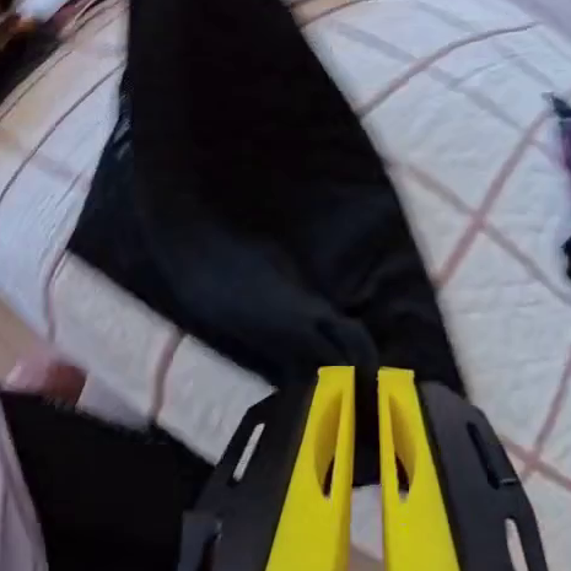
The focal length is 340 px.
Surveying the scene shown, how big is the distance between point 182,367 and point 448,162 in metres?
0.390

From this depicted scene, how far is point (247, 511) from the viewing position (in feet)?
0.216

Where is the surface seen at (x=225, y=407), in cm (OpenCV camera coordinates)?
(-6.3, 11.6, 33.0)

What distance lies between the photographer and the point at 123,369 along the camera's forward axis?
0.363 meters

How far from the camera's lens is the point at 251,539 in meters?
0.059

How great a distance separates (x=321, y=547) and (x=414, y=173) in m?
0.416

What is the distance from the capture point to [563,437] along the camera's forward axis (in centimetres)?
27.1

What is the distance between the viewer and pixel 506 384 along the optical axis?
301mm

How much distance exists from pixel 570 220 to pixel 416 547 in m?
0.514

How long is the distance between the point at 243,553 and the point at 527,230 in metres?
0.462

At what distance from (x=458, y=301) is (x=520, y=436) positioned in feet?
0.535

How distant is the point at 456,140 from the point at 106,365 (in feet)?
1.653

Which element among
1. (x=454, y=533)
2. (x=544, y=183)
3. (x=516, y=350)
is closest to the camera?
(x=454, y=533)

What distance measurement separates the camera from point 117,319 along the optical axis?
361 mm

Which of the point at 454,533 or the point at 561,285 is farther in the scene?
the point at 561,285

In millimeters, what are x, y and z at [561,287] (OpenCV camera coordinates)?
(335, -25, 345)

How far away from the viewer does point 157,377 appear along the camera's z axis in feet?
1.146

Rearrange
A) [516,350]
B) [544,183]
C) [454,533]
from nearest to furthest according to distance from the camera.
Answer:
1. [454,533]
2. [516,350]
3. [544,183]

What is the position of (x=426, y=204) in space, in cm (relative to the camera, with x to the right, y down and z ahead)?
(15.4, -10.1, 38.1)

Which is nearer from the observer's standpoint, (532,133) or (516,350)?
(516,350)

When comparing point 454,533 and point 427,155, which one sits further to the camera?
point 427,155

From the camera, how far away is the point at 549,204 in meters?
0.389

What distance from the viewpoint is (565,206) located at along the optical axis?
1.275ft
